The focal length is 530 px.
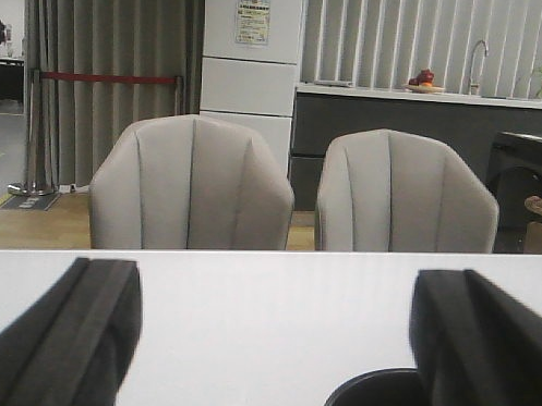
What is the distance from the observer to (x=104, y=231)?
1.22 m

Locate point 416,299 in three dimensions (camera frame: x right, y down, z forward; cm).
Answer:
(3.0, 2.0, 11.1)

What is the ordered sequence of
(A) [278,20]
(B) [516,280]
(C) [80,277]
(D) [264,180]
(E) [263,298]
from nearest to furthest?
(C) [80,277] < (E) [263,298] < (B) [516,280] < (D) [264,180] < (A) [278,20]

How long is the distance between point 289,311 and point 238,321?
73mm

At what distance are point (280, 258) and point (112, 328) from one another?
2.575ft

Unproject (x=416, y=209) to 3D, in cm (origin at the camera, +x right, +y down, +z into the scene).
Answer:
(38.4, 1.7, 141.3)

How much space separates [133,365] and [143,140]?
821 millimetres

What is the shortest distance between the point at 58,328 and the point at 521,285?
2.853 feet

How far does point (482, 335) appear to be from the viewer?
0.302 feet

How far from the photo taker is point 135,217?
1282 millimetres

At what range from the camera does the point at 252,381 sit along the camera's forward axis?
1.795ft

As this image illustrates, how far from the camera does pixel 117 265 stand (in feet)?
0.36

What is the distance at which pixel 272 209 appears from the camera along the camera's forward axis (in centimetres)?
129.3

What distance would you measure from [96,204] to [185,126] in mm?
303

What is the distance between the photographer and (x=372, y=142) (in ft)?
4.67

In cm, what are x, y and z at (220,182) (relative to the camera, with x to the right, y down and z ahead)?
(-12.6, -5.2, 134.4)

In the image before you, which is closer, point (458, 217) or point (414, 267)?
point (414, 267)

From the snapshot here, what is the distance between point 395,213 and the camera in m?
1.42

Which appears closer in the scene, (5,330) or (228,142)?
(5,330)

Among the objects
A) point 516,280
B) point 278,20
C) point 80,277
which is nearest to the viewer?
point 80,277

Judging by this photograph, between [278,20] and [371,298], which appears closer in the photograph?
[371,298]

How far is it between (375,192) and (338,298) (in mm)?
702

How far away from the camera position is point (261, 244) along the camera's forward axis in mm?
1310
